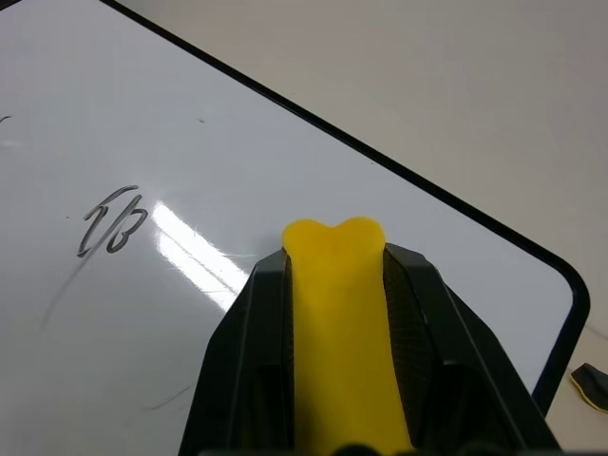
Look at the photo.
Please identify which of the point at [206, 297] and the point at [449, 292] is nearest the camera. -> the point at [449, 292]
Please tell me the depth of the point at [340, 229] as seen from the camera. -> 103 millimeters
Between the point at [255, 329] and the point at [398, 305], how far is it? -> 34 millimeters
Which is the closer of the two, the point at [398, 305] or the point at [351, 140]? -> the point at [398, 305]
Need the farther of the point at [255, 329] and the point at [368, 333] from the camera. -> the point at [368, 333]
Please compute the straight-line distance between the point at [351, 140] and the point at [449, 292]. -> 80 millimeters
